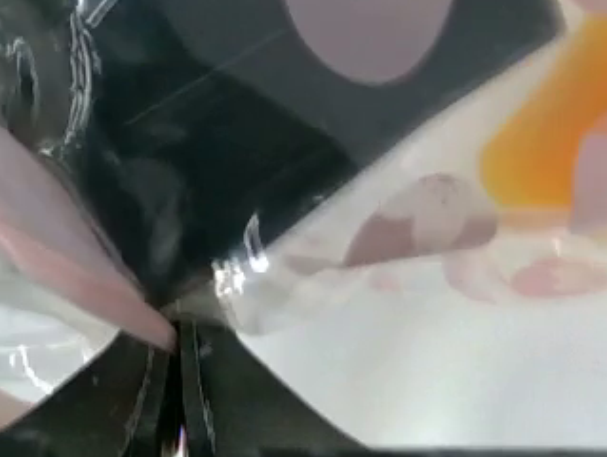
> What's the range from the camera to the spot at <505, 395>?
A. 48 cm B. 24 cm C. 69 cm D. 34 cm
D
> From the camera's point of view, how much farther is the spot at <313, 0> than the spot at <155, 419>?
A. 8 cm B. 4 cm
B
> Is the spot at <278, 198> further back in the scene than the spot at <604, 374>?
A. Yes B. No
B
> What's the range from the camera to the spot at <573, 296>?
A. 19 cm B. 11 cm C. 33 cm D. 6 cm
C
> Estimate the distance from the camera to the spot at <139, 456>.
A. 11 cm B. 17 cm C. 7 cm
C
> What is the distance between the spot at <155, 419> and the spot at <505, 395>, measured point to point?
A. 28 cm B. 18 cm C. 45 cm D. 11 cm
A
